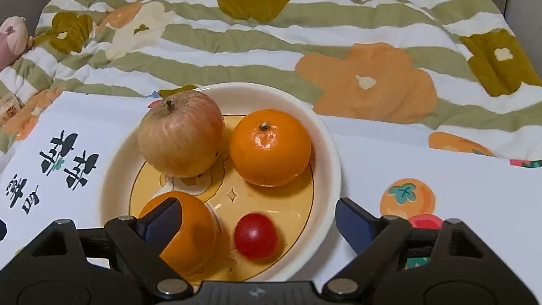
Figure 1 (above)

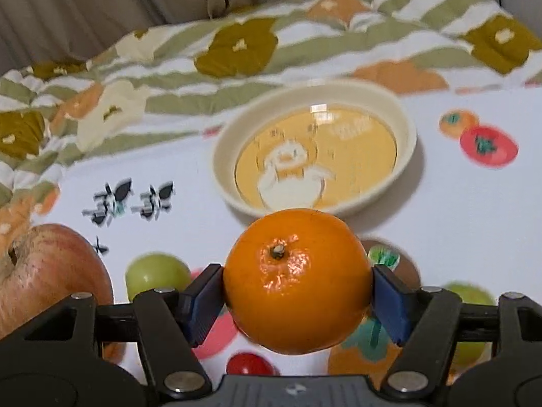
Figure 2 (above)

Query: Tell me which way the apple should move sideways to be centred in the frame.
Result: Right.
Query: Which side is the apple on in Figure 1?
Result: Left.
